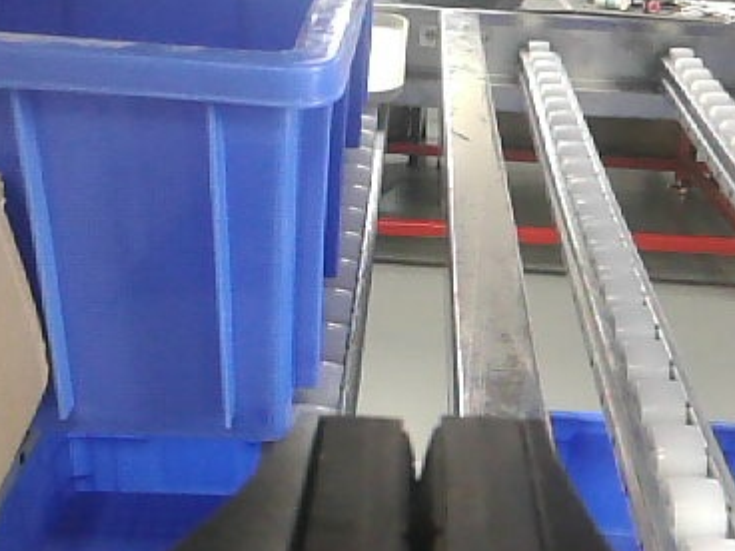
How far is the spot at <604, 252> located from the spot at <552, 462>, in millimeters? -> 540 mm
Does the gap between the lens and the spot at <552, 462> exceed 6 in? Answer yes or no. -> No
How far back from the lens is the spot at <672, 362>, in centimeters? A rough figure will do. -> 50 cm
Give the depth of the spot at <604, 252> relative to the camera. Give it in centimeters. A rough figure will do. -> 63 cm
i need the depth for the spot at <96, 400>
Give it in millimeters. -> 404 mm
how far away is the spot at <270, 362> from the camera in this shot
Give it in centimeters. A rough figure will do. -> 39 cm
